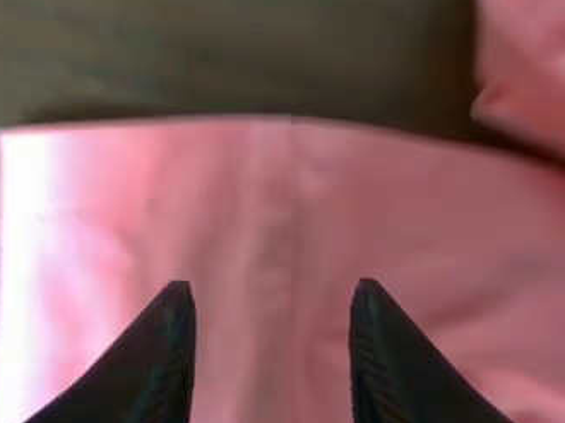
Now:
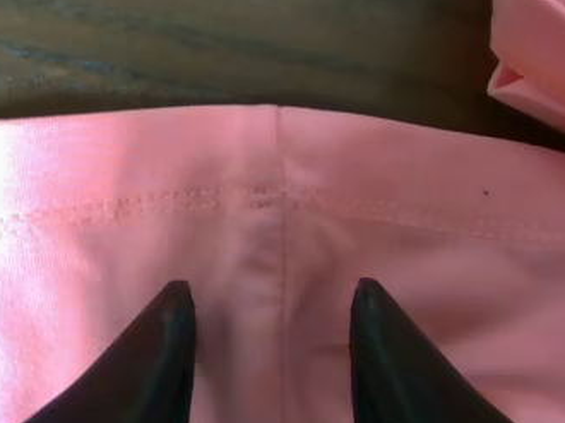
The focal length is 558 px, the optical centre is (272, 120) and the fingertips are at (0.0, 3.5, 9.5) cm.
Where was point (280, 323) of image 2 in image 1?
[290, 311]
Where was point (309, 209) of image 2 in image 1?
[316, 212]
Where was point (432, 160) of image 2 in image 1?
[427, 169]
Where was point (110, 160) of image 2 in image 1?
[143, 165]
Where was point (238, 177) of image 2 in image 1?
[255, 181]
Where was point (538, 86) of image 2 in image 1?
[521, 108]
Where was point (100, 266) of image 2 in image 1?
[133, 256]
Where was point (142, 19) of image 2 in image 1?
[170, 38]
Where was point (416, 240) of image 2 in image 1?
[411, 240]
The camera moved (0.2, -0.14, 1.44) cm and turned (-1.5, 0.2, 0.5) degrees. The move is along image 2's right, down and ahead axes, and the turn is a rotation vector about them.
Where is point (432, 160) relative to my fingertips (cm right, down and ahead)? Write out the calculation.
Same point in image 1: (427, 169)
Lens distortion: small, but there's too little parallax to triangulate reliably
Estimated depth: about 10.7 cm
Right of the camera = (x - centre x) * depth / focal length = (432 - 272) * 10.7 / 558 = 3.1 cm
Down from the camera = (y - centre y) * depth / focal length = (160 - 120) * 10.7 / 558 = 0.8 cm
Offset = (right, down, depth) - fingertips = (3.1, 0.8, 10.7) - (0.0, 3.5, 9.5) = (3.1, -2.7, 1.2) cm
Between the fingers? no
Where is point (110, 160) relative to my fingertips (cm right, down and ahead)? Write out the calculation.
Same point in image 1: (143, 165)
Lens distortion: small
Without the rotation = (143, 165) rotated by (1.5, -0.2, -0.5) degrees = (142, 151)
Disparity in x = 142 - 110 = 32 px
Pixels from centre = 142 - 272 = -130 px
Depth = (focal length * move right - pixels from centre * move ahead) / disparity = (558 * 0.2 - (-130) * 1.44) / 32 = (111.6 - (-187.2)) / 32 = 298.8 / 32 = 9.3 cm
Right of the camera = (x - centre x) * depth / focal length = (110 - 272) * 9.3 / 558 = -2.7 cm
Down from the camera = (y - centre y) * depth / focal length = (160 - 120) * 9.3 / 558 = 0.7 cm
Offset = (right, down, depth) - fingertips = (-2.7, 0.7, 9.3) - (0.0, 3.5, 9.5) = (-2.7, -2.8, -0.2) cm
Between the fingers? no
